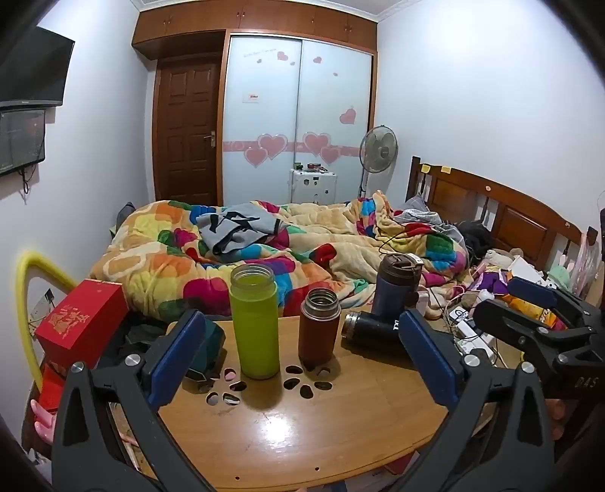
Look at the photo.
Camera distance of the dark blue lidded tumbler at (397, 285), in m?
~0.380 metres
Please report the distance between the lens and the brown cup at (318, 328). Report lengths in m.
~0.322 metres
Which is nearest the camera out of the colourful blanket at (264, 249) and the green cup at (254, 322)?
The green cup
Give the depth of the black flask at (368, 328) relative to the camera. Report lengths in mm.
~376 millimetres
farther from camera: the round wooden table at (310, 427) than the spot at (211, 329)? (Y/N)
N
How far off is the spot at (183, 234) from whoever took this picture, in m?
~0.973 metres
